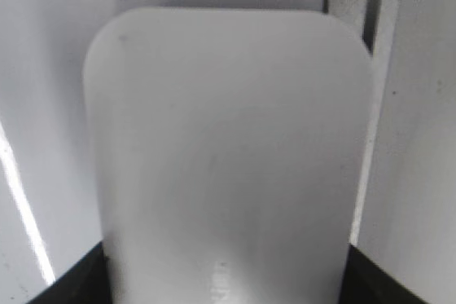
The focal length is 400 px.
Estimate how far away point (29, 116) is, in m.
0.13
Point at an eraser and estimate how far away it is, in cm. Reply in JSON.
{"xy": [227, 163], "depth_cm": 9.7}
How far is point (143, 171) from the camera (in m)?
0.10
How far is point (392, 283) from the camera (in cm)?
9.0
